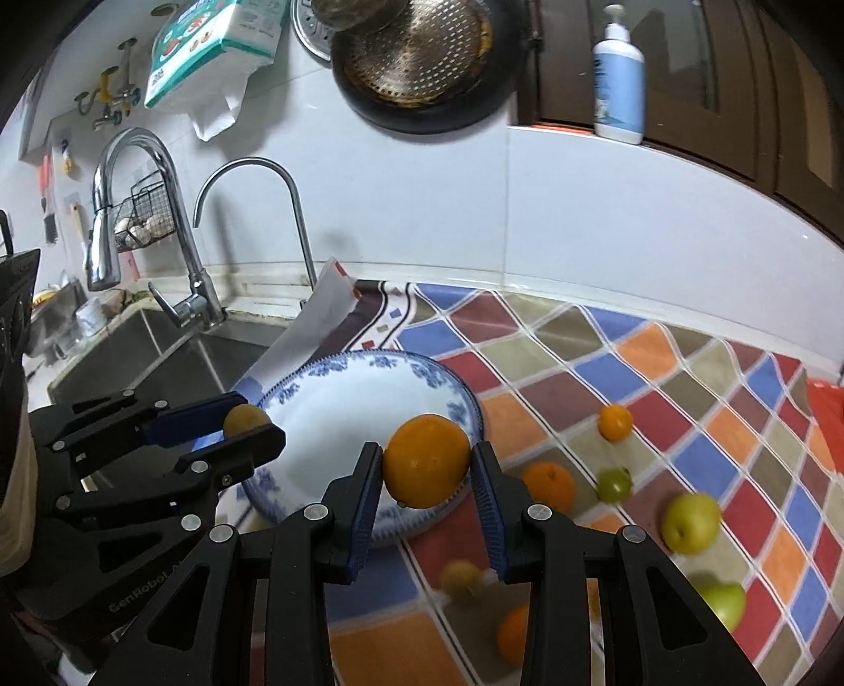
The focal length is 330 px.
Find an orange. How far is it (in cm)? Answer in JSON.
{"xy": [426, 456], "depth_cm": 11.2}
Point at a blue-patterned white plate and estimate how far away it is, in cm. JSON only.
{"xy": [344, 401], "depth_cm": 31.0}
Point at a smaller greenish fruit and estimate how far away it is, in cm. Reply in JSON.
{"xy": [613, 482], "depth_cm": 20.1}
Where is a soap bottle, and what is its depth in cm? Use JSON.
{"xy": [622, 127], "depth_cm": 23.8}
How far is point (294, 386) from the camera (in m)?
0.319
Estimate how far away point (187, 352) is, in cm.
44.8
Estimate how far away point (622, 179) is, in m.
0.271
